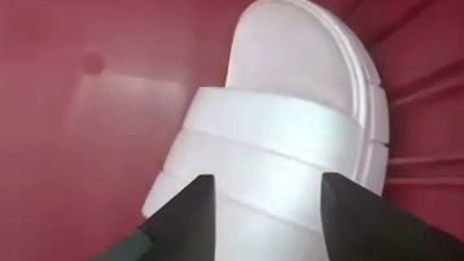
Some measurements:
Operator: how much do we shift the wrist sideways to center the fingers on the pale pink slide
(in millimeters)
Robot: right 11 millimeters
